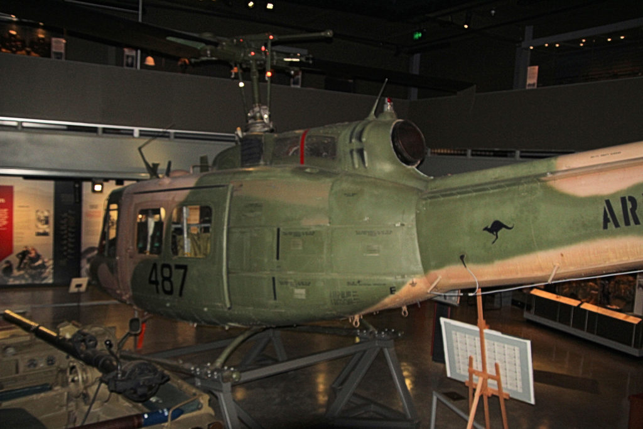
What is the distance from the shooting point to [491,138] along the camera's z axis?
12047mm

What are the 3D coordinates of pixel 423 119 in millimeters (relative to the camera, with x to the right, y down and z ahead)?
(2641, -2454, 13695)

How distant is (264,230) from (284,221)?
10.0 inches

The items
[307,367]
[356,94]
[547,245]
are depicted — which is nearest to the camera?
[547,245]

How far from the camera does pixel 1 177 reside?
1380 centimetres

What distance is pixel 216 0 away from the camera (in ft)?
39.8

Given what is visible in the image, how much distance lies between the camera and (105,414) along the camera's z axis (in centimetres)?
521

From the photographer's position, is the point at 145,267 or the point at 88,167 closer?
the point at 145,267

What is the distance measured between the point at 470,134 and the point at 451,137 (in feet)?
1.63

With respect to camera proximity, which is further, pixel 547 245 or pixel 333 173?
pixel 333 173

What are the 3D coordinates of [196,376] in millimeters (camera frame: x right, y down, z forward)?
(-1268, 1648, 5383)

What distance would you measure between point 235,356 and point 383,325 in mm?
3566

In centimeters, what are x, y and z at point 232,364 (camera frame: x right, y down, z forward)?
(-146, 246, 868)

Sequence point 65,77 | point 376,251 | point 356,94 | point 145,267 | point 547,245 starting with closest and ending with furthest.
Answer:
point 547,245
point 376,251
point 145,267
point 65,77
point 356,94

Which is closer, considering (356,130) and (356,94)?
(356,130)

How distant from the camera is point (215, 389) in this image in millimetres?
5230

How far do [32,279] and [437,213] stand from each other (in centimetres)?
1297

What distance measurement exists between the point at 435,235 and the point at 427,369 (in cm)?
478

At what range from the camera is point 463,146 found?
41.4ft

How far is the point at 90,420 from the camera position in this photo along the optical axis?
5289 mm

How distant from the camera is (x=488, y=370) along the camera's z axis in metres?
5.32

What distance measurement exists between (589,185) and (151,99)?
381 inches

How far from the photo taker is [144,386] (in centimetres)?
437
